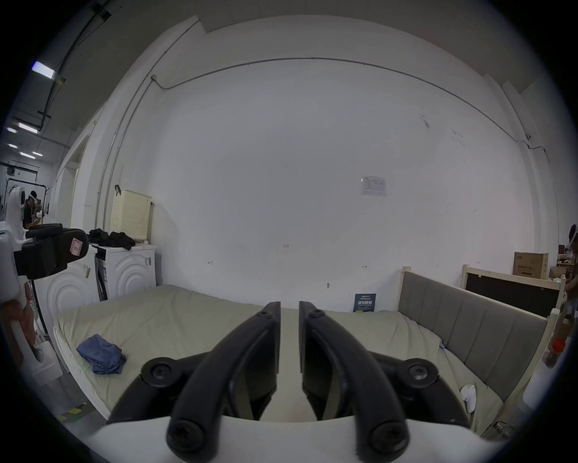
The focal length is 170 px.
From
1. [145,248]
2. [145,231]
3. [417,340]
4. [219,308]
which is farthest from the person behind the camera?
[145,231]

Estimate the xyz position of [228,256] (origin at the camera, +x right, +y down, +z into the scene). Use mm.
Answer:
(-497, 208, 1339)

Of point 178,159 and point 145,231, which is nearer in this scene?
point 145,231

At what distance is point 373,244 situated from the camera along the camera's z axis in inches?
47.69

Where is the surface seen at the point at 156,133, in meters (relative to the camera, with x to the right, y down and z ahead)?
(-1.747, -1.291, 1.563)

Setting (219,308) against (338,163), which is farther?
(338,163)

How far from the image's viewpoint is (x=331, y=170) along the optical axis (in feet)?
4.177

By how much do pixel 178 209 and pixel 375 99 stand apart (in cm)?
226.8

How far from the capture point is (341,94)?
1292mm

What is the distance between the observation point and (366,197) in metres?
1.233

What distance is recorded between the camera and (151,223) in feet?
4.823

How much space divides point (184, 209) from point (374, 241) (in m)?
1.678

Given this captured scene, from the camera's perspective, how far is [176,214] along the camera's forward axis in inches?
56.26

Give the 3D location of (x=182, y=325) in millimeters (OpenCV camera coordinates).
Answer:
(-569, 503, 710)

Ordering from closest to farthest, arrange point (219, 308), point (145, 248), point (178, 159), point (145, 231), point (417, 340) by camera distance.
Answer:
point (417, 340)
point (219, 308)
point (145, 248)
point (145, 231)
point (178, 159)

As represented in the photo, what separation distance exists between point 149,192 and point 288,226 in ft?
5.498

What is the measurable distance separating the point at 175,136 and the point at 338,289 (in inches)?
92.46

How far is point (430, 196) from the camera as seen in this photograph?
1154 millimetres

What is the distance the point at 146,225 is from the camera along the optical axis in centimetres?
136.5

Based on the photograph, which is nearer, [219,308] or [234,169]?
[219,308]

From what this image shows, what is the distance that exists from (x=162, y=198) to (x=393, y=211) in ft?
7.205

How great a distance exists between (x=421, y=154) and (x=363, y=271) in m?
1.224

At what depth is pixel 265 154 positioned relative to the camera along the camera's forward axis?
1347 mm
